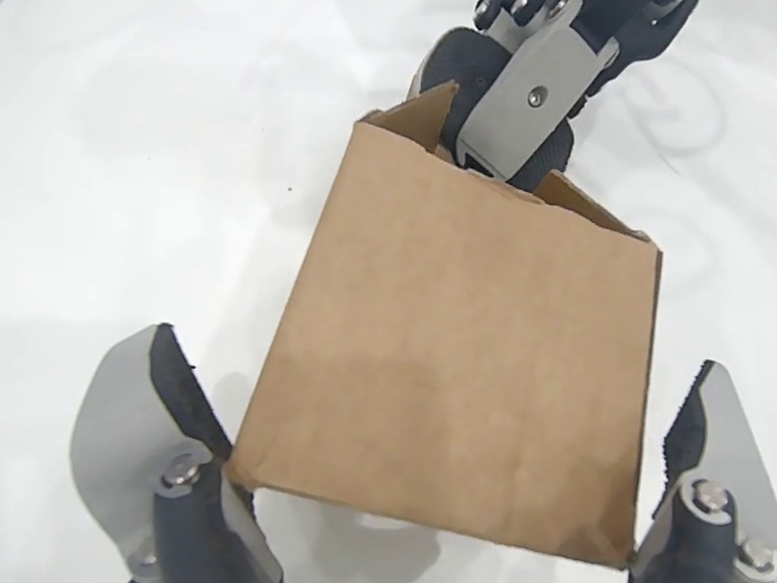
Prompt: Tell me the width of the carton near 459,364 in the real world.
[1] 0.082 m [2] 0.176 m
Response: 1

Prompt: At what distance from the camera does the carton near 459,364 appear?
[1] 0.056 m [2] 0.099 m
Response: 2

